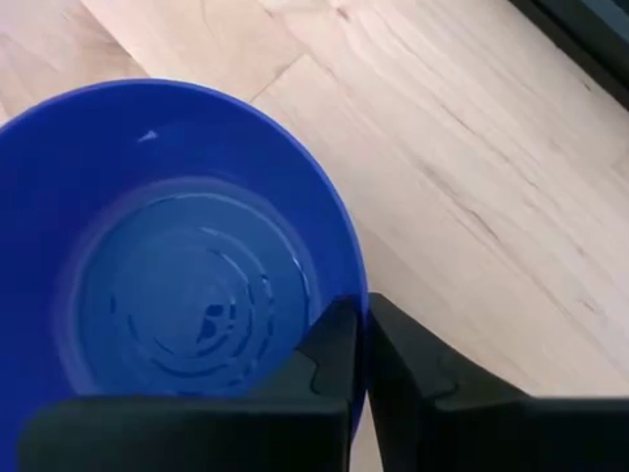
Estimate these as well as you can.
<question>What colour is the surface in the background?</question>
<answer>Light wood brown</answer>
<question>The bowl at pixel (x=195, y=282) is how far from the camera? I need it in millimeters. Leave out the unit.</question>
<answer>141</answer>
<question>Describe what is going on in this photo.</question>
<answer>A dark gripper is holding the rim of a round blue bowl, with one finger inside it and one outside. Below is a pale wooden surface with visible grain. Part of a dark object shows in the top right corner.</answer>
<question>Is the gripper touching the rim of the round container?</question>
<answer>Yes, its fingers are closed on the rim.</answer>
<question>which is nearer, the point at (x=364, y=353) or the point at (x=55, y=161)</question>
<answer>point at (x=364, y=353)</answer>
